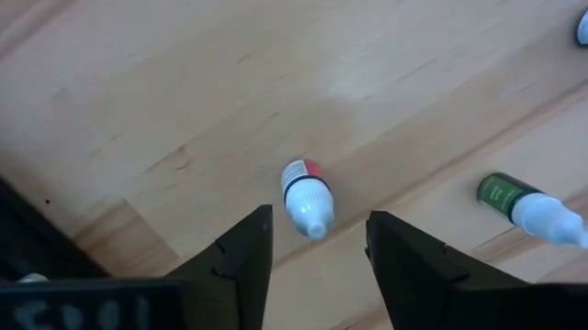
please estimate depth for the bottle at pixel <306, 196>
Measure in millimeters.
I'd say 105 millimeters.
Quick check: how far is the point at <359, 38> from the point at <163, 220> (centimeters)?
I'd say 11.9 centimeters.
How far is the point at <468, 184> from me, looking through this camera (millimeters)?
It's about 150 millimeters away.
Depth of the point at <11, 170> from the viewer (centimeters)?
Somewhere near 12.4 centimeters.
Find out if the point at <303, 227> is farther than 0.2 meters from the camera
no
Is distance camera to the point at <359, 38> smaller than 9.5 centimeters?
no
